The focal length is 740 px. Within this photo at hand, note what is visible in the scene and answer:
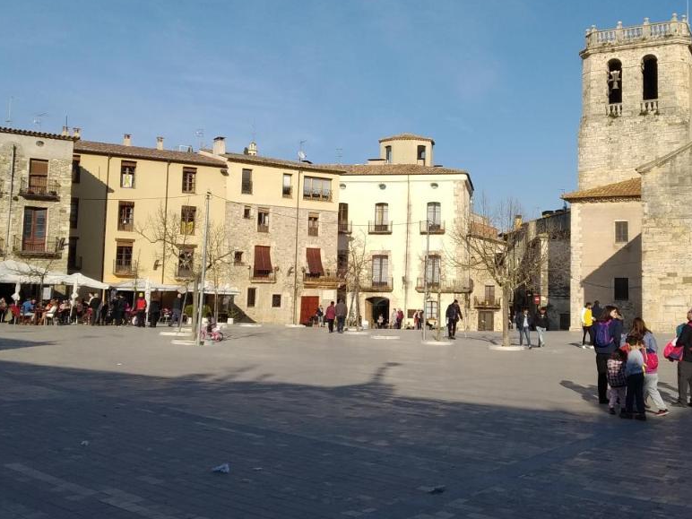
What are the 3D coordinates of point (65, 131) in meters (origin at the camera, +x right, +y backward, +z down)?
(-18.83, -51.82, -8.71)

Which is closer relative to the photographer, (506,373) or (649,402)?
(649,402)

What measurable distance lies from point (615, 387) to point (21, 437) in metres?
8.25

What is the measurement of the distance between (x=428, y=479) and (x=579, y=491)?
1.43 meters

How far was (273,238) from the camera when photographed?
50.9 m

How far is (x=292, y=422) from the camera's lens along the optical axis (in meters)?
10.3

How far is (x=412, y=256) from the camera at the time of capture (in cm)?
5281

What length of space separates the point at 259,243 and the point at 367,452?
42785mm

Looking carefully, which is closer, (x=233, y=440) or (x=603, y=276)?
(x=233, y=440)

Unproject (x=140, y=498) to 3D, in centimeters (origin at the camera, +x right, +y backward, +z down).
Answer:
(-173, -655, 203)

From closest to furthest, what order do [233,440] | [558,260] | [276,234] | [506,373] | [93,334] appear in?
1. [233,440]
2. [506,373]
3. [93,334]
4. [276,234]
5. [558,260]

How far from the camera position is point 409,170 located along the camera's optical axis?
54013 millimetres

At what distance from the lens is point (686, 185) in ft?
103

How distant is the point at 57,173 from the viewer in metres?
43.8

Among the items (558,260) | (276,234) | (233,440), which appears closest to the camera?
(233,440)

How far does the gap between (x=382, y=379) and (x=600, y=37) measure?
42.5 m

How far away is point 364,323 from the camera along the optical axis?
49.6 metres

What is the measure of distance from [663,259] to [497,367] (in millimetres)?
16616

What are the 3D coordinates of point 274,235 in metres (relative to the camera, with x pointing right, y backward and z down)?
(-4.77, -50.95, -1.66)

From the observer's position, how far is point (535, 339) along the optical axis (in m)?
33.4

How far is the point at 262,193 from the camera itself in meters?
51.1

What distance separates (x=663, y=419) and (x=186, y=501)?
7.67 m
